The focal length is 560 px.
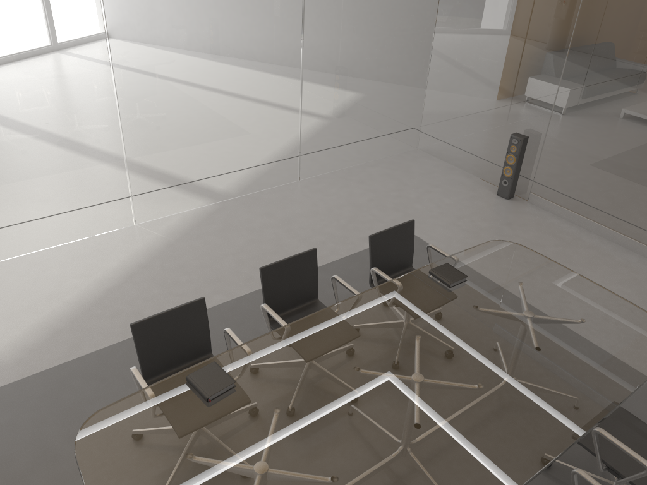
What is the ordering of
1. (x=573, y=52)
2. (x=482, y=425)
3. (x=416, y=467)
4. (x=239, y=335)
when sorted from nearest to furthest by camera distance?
(x=416, y=467)
(x=482, y=425)
(x=239, y=335)
(x=573, y=52)

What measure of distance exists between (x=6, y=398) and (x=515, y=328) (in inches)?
121

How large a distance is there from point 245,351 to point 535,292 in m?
1.81

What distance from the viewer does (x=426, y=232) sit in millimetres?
5431

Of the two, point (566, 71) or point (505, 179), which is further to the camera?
point (505, 179)

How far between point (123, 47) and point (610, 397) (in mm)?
4201

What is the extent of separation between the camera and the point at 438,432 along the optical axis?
97.8 inches

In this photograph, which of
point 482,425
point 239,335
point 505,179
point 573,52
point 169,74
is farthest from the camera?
point 505,179

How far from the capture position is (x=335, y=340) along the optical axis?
297 cm

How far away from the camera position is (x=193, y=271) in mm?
4701

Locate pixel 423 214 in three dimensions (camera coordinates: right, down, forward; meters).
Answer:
(1.03, -0.29, 5.75)

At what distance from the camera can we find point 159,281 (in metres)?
4.56

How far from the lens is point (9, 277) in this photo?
14.8 feet

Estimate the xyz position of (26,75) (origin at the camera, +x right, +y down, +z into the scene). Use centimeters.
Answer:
(-222, -125, 418)

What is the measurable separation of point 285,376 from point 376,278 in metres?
1.23

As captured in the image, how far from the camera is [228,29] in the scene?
4.98 meters

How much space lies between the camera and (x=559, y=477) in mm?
3155

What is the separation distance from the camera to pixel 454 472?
7.60 feet

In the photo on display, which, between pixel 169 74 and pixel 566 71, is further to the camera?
pixel 566 71

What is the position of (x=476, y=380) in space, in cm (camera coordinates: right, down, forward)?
(76, 68, 277)

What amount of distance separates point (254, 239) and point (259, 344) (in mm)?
2348

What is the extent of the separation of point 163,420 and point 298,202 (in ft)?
11.8
